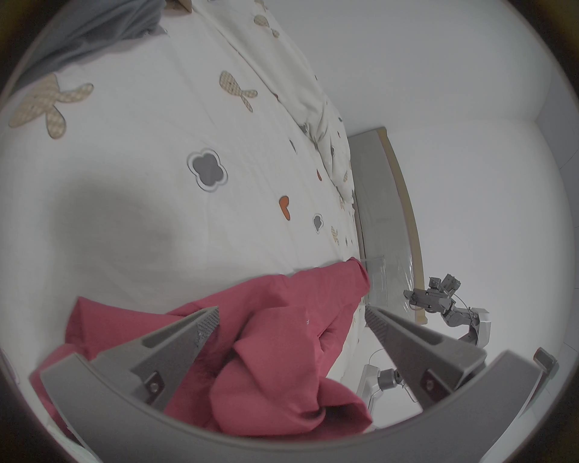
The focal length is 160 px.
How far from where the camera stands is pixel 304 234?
304 mm

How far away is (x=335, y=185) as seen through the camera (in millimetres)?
629

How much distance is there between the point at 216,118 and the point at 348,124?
1250 mm

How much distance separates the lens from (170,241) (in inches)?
4.07

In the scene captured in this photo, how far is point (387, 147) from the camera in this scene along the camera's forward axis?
1027mm

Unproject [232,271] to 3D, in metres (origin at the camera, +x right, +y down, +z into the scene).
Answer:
(-0.057, 0.040, 0.149)

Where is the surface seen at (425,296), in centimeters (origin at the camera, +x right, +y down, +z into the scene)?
(37.9, 17.9, 32.8)

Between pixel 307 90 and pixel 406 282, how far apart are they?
44.15 inches

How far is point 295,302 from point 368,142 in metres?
1.377

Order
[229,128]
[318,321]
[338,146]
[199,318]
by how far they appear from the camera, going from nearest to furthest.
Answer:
[199,318], [229,128], [318,321], [338,146]

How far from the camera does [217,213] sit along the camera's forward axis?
0.479 ft

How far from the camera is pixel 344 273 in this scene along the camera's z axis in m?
0.385

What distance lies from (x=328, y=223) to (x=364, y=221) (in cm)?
71.8

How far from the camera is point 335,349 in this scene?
10.97 inches

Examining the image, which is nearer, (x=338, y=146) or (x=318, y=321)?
(x=318, y=321)

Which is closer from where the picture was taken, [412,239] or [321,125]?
[321,125]

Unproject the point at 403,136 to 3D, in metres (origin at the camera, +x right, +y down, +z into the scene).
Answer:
(1.015, -0.848, 1.049)

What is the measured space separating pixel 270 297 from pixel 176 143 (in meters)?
0.181

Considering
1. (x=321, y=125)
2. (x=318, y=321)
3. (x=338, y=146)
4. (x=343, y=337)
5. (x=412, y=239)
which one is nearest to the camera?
(x=318, y=321)

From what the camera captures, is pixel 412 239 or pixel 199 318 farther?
pixel 412 239

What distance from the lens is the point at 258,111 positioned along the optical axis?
23.7cm

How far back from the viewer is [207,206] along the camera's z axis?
0.137 m
